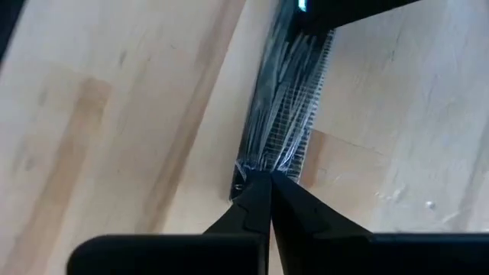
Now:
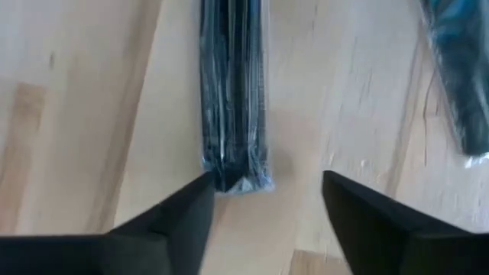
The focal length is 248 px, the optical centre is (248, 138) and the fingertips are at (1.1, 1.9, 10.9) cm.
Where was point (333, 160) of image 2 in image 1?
[399, 197]
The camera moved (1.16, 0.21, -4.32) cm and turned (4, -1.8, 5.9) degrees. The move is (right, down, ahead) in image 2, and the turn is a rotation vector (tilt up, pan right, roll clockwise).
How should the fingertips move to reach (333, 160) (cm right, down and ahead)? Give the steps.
Match in image 1: (399, 197)
Lens distortion: small
Corrected for the turn = (399, 197) rotated by (-4, 1.8, -5.9) degrees = (419, 200)
Shift in x = 419 - 333 = 86 px
Pixels from centre = 419 - 248 = 171 px
Depth = (focal length * move right - pixels from centre * move ahead) / shift = (248 * 1.16 - 171 * (-4.32)) / 86 = (287.68 - (-738.72)) / 86 = 1026.4 / 86 = 11.9 cm
Right of the camera = (x - centre x) * depth / focal length = (333 - 248) * 11.9 / 248 = 4.1 cm
Down from the camera = (y - centre y) * depth / focal length = (160 - 138) * 11.9 / 248 = 1.1 cm
Offset = (right, down, depth) - fingertips = (4.1, 1.1, 11.9) - (1.1, 1.9, 10.9) = (3.0, -0.8, 1.0) cm
Between the fingers? maybe
